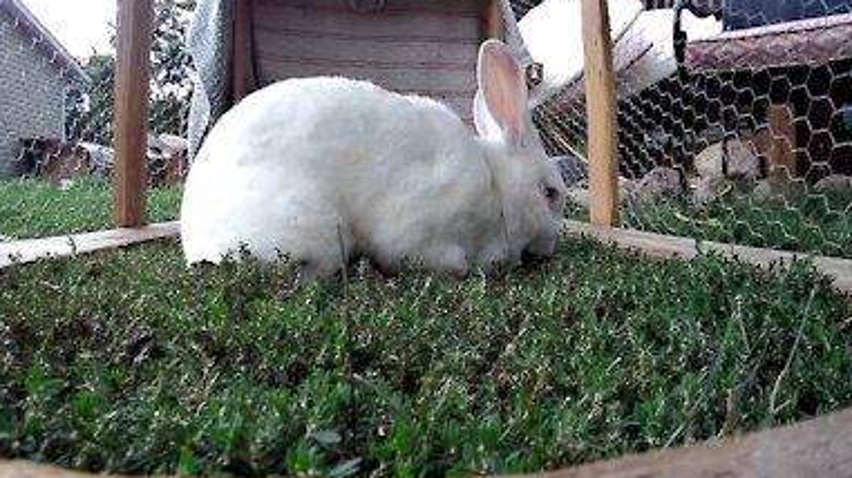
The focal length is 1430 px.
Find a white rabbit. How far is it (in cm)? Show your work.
Pixel: (374, 179)
Opposite edges: (186, 184), (557, 175)
Size in pixels = √((557 − 186)² + (184 − 175)²) = 371 px
Actual size ≈ 36.0 cm
Depth = focal length × actual size / size in pixels = 1430 × 36.0 / 371 = 138.8 cm
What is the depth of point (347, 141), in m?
1.366
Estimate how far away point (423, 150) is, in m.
1.404
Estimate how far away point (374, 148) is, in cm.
137.9
